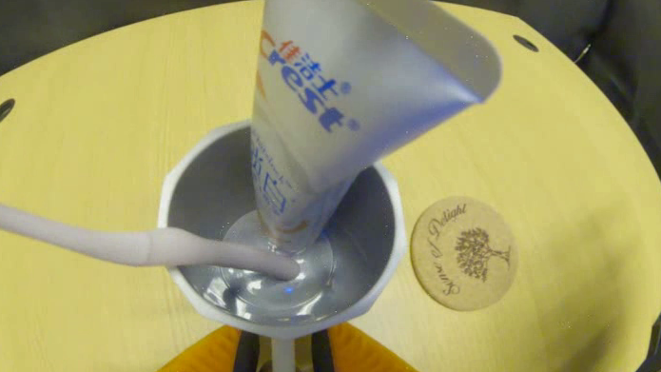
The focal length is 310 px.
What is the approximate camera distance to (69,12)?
1.011 feet

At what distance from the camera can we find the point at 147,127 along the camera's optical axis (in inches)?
9.75

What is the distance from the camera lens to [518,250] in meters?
0.242

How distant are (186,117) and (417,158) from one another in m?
0.220

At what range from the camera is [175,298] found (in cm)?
18.1

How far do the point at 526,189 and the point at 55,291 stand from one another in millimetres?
456

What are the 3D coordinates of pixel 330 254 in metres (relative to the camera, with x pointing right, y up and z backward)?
(0.001, -0.042, -0.163)

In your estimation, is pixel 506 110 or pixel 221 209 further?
pixel 506 110

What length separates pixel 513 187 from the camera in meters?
0.275

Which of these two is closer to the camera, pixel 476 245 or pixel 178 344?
pixel 178 344

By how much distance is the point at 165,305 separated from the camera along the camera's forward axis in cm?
17.6

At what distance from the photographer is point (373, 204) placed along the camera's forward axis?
4.81 inches

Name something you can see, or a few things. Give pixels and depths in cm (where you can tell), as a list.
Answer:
- cup (373, 289)
- tabletop (48, 318): 14.3 cm

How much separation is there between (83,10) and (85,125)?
13.67 inches

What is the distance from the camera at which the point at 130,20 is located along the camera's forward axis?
37.9 centimetres

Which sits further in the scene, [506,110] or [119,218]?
[506,110]

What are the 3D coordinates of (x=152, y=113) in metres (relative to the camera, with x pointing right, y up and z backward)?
(-0.173, 0.084, -0.257)
